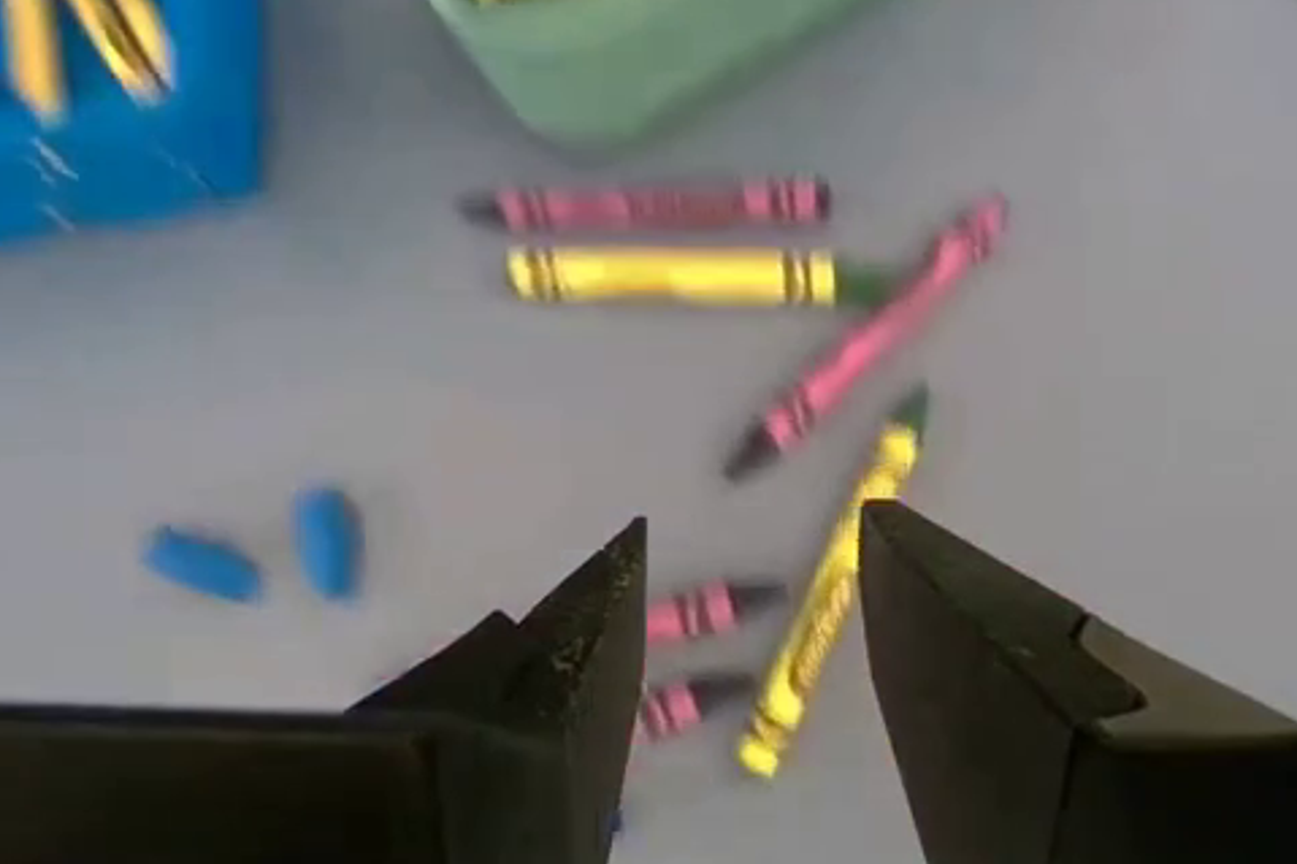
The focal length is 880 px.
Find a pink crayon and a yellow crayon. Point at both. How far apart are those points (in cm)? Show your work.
Pink crayon: at (884, 331), depth ≈ 19.9 cm
Yellow crayon: at (789, 686), depth ≈ 18.0 cm
Difference in the image plane ≈ 7.8 cm
Depth difference = 19.9 - 18.0 = 1.9 cm
Distance = √(difference in the image plane² + depth difference²) = √(7.8² + 1.9²) = 8.0 cm
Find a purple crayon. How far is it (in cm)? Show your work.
Position in the image: (775, 199)
Opposite edges: (467, 214), (829, 200)
Apparent size = √((829 - 467)² + (214 - 200)²) = 362 px
Actual size ≈ 9.0 cm
Depth = focal length × actual size / apparent size = 880 × 9.0 / 362 = 21.9 cm
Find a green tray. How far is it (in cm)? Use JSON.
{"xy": [602, 52], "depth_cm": 17.7}
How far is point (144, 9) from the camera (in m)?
0.238
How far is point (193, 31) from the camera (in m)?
0.185
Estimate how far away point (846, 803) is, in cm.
17.7
